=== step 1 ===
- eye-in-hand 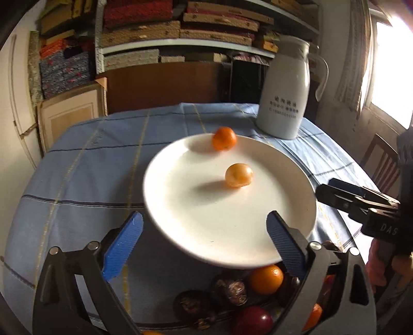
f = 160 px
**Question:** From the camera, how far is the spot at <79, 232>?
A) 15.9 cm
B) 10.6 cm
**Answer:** A

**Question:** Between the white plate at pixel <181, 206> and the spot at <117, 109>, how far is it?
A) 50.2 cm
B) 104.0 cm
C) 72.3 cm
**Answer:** B

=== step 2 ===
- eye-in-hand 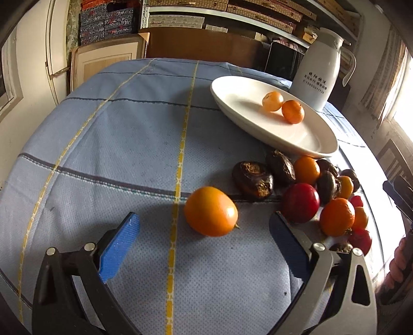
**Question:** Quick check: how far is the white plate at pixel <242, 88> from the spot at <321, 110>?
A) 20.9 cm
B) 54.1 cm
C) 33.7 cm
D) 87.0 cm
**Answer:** C

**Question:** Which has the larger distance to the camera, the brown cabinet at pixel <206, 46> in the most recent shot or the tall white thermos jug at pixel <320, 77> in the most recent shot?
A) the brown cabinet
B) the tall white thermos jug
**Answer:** A

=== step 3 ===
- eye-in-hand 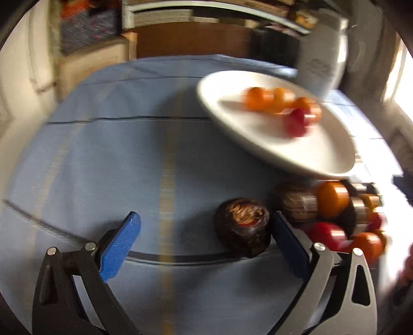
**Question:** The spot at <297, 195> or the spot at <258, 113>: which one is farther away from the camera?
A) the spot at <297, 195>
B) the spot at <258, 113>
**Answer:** B

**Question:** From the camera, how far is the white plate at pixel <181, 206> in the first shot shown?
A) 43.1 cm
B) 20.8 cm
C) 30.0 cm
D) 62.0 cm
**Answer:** B

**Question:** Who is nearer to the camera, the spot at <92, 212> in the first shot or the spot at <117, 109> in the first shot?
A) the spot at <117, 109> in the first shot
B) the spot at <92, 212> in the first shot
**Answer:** B

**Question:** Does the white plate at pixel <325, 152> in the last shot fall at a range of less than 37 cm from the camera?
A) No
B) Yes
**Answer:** B

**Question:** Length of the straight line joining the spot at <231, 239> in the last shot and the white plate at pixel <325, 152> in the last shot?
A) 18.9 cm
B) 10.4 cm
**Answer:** A

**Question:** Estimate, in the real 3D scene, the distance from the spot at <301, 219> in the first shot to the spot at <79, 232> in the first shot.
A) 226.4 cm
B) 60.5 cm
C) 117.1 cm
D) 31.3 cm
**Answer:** D

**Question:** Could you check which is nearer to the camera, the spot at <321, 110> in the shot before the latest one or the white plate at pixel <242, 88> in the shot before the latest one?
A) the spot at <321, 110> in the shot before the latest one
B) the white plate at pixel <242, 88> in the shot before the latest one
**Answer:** B

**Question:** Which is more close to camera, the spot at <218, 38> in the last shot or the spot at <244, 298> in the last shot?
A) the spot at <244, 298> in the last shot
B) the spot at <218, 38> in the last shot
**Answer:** A

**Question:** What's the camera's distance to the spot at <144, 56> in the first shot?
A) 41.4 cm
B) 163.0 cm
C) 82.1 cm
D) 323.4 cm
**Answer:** C

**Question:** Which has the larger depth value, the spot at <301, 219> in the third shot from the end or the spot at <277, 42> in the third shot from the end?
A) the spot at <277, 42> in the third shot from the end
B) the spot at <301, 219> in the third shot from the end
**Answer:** A

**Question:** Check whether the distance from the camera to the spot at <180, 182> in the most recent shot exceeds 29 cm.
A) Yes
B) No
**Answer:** B

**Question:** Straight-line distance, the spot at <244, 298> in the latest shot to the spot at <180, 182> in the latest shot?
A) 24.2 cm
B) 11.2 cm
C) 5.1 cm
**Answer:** B

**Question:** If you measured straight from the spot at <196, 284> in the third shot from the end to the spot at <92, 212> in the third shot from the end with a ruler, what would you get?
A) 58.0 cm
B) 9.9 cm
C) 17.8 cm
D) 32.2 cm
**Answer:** C

